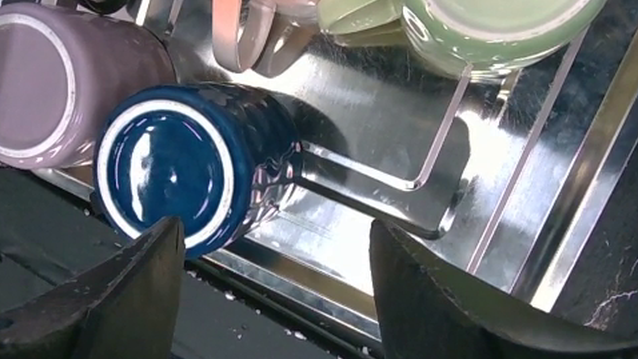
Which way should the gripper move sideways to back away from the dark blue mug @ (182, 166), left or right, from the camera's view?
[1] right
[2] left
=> [1]
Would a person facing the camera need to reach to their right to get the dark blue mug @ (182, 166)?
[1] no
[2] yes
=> [2]
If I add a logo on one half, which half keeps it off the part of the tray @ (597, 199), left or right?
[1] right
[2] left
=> [2]
